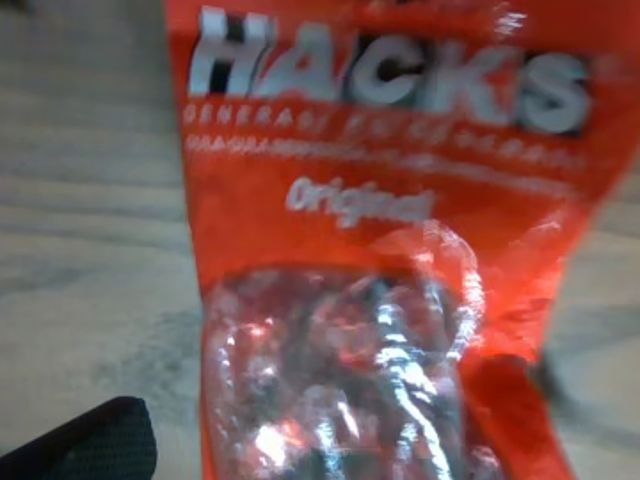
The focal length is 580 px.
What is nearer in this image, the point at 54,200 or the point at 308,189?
the point at 308,189

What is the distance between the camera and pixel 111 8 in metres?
0.141

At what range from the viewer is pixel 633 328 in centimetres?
16.1

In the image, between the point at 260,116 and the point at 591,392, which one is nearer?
the point at 260,116

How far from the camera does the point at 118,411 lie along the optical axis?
9.5 cm

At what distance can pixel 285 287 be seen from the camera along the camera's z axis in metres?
0.127

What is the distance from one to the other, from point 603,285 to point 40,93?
0.509 feet

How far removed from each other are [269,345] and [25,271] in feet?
0.241

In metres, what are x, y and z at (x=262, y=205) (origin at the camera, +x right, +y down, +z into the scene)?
(-0.011, -0.007, 0.124)

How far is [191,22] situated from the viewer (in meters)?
0.129

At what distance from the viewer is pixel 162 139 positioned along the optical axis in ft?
0.493

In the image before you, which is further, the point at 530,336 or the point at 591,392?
the point at 591,392

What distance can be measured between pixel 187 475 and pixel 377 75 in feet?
0.439

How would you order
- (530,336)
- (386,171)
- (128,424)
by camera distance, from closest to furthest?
(128,424) < (386,171) < (530,336)

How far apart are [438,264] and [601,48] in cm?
5.6

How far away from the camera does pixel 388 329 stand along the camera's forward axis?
4.93 inches

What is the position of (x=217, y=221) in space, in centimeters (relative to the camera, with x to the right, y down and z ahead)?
(-2.1, -0.4, 12.9)

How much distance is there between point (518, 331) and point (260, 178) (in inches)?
2.78

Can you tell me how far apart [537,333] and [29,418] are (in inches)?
5.69

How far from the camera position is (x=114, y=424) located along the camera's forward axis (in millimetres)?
93

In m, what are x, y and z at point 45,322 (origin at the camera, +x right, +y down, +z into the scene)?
(-0.073, 0.022, 0.169)

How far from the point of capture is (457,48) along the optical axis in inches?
4.46

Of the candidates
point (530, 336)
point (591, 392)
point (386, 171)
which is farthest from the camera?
point (591, 392)
